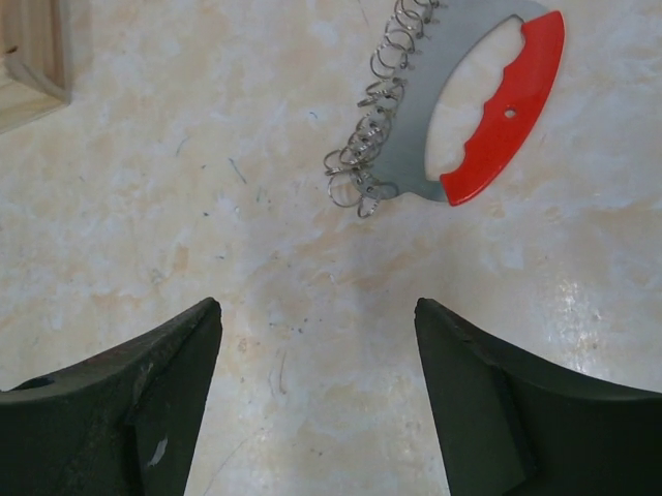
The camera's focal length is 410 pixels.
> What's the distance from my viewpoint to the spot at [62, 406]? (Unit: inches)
The depth is 2 in.
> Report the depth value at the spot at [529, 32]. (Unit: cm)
Estimated at 22 cm.
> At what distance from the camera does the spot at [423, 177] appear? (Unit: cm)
Somewhere near 24 cm.
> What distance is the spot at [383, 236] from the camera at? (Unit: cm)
Approximately 25 cm.
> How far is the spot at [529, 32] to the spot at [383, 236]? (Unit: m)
About 0.14 m apart.
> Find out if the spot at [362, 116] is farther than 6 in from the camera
Yes
